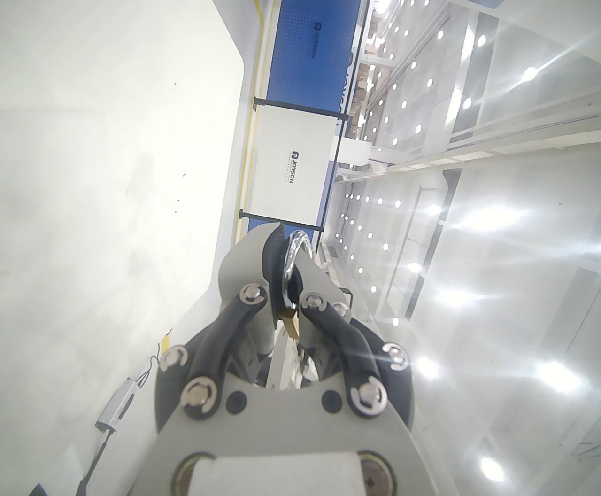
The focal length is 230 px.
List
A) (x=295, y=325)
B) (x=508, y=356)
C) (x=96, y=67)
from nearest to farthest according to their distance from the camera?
(x=295, y=325) → (x=96, y=67) → (x=508, y=356)

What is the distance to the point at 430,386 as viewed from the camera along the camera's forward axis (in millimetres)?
4217

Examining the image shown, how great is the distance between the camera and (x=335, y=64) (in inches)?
97.98

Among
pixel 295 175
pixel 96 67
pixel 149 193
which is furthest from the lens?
pixel 295 175

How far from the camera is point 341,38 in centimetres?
240.9

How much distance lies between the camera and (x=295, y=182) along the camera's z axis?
9.503ft

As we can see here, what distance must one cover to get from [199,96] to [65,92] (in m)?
0.24

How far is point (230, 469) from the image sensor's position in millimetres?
45

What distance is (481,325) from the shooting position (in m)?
3.61

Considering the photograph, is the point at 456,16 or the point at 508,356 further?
the point at 456,16

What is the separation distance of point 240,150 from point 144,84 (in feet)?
8.78

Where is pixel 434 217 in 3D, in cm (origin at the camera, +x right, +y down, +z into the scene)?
(311.4, -66.8, 483.4)

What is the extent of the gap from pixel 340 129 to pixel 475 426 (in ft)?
16.51

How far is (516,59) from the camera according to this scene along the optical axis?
9.827 ft

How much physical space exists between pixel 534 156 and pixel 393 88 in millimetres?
4362

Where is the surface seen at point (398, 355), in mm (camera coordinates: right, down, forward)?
(35, 35, 71)

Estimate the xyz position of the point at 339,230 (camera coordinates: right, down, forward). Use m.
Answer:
(1.630, -0.577, 7.642)

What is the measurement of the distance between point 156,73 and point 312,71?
2.94 m

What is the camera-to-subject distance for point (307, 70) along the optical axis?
8.270ft

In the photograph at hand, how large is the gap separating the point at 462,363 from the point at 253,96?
17.356 ft

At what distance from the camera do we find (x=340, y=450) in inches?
1.94

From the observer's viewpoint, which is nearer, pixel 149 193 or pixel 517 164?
pixel 149 193

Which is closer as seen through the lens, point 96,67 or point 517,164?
point 96,67
